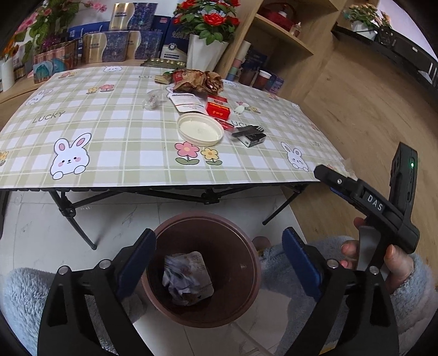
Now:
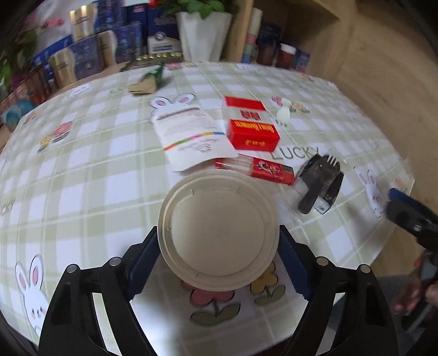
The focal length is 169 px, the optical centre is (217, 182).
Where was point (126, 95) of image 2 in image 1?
[151, 81]
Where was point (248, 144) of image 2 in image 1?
[214, 113]
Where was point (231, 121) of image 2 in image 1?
[208, 102]
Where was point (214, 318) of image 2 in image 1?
[186, 162]
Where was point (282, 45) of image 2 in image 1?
[261, 71]
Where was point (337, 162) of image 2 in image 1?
[262, 129]
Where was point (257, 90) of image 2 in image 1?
[228, 95]
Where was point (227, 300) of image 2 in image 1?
[193, 157]
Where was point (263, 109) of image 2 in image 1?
[226, 102]
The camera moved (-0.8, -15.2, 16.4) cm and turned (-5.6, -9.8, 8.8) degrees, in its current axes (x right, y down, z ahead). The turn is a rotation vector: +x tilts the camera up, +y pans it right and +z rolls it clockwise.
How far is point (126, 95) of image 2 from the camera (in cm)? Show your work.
In image 1: (151, 81)
Lens distortion: too large to triangulate
Depth by eye ≈ 24.6 cm
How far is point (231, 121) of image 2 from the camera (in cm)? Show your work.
In image 1: (208, 102)
Lens distortion: too large to triangulate
Depth by eye ≈ 18.0 cm
